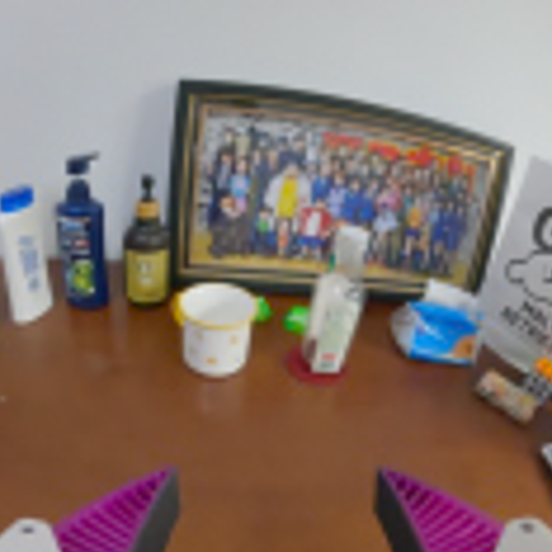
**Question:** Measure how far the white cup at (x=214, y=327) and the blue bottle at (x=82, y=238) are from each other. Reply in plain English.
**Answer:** The distance is about 9.6 inches.

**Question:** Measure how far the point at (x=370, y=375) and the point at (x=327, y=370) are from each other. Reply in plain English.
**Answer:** The distance is about 2.7 inches.

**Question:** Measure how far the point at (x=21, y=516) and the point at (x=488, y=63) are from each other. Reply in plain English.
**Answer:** The distance is about 39.1 inches.

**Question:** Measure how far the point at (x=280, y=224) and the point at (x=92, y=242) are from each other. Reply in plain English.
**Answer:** The distance is about 11.9 inches.

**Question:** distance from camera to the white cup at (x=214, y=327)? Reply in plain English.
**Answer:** 18.6 inches from the camera.

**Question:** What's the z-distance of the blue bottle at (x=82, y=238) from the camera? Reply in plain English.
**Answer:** That's 21.3 inches.

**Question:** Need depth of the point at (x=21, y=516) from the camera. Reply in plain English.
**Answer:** The depth is 11.5 inches.

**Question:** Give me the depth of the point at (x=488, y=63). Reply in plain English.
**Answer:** 25.4 inches from the camera.

